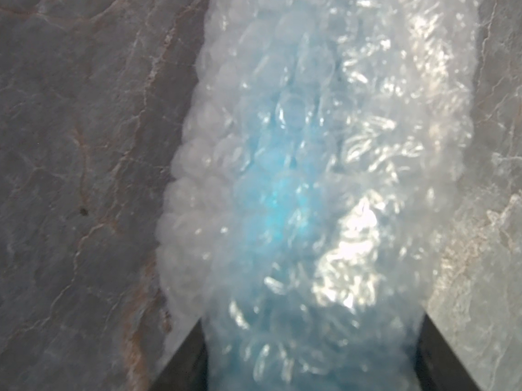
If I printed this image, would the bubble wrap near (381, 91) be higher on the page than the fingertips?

yes

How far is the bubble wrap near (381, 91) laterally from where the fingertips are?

16 millimetres to the right

